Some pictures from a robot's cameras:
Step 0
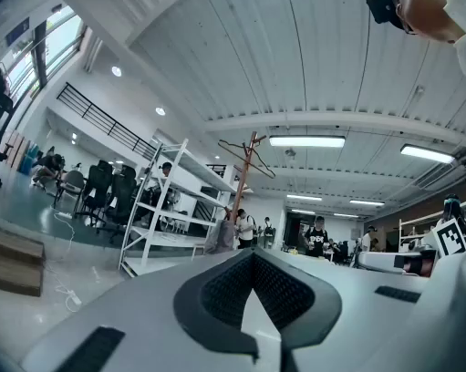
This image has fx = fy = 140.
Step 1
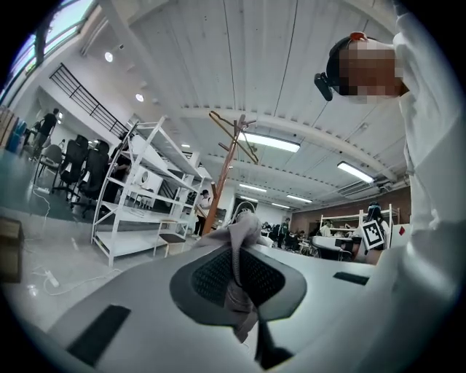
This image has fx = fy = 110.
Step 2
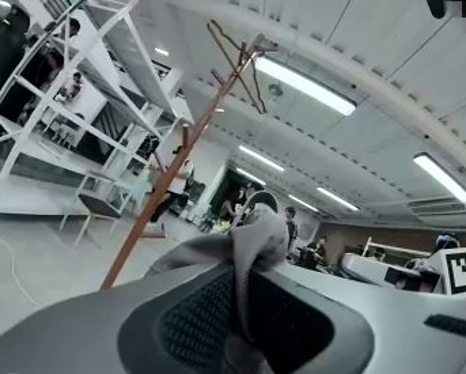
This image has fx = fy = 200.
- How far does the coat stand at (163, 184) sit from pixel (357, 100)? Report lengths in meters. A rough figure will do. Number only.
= 2.5
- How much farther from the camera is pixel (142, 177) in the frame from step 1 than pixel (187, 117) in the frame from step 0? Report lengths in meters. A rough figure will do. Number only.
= 1.8
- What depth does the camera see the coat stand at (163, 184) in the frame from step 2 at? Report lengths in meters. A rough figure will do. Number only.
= 0.7
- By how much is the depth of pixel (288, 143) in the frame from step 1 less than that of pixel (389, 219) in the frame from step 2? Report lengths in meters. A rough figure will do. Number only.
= 2.8
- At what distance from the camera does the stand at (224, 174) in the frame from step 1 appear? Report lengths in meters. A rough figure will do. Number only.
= 0.6
